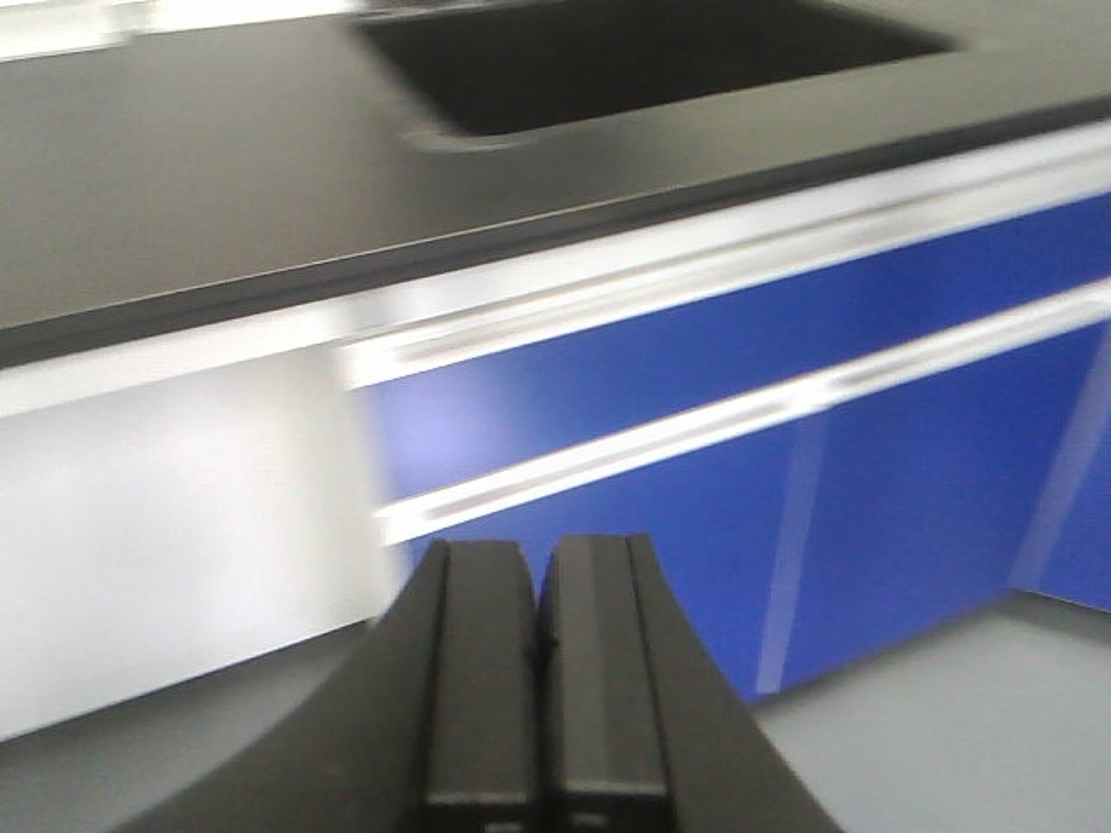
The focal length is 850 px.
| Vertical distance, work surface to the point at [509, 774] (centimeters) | 16 |
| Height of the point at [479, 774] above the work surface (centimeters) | 16 |
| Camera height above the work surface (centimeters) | 23 |
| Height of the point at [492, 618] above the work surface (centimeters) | 15 |
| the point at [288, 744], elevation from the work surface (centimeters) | 16 |
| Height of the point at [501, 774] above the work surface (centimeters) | 16 |
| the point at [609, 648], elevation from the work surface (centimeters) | 15 |
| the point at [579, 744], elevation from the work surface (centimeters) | 16 |
